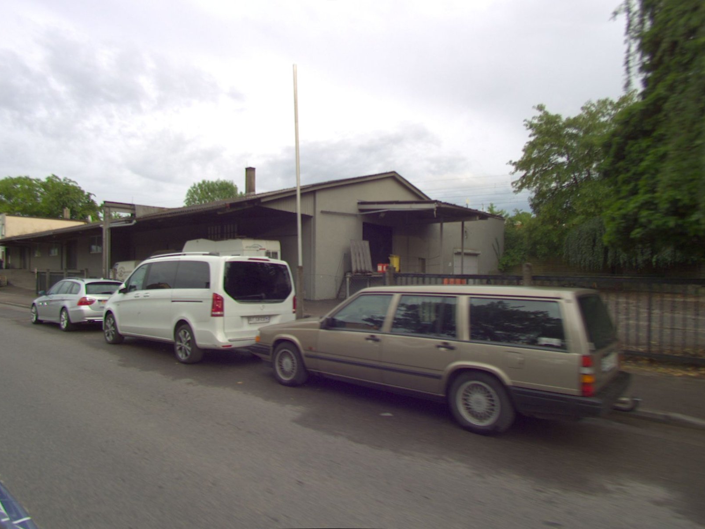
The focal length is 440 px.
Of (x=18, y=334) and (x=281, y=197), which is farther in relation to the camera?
(x=281, y=197)

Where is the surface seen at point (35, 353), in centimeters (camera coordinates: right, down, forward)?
(-612, 166, 825)

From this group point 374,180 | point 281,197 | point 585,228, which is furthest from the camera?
point 585,228

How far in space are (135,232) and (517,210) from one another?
3202cm

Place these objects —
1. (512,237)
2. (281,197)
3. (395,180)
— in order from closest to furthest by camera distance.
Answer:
1. (281,197)
2. (395,180)
3. (512,237)

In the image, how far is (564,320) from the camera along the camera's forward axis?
3.86 metres

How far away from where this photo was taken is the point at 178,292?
24.9 feet

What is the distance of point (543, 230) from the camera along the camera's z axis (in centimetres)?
3400

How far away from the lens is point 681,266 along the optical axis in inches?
1099

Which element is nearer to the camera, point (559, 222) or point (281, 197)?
point (281, 197)

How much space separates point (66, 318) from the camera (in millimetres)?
11604

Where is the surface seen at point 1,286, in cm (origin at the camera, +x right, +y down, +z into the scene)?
(-3046, 186, 3698)

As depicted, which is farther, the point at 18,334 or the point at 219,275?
the point at 18,334

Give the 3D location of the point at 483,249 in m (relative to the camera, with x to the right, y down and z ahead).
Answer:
(10.10, -1.17, 34.54)

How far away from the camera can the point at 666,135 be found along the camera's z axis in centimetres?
650

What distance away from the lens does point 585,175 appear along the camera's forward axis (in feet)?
112

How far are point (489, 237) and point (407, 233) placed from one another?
39.7 feet

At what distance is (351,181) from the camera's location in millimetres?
21791

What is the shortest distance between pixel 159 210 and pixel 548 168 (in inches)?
1188

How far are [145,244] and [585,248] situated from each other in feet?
99.4

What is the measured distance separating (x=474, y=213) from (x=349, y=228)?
6545 millimetres

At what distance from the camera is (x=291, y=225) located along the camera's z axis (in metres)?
21.2

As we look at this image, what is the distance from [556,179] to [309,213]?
870 inches
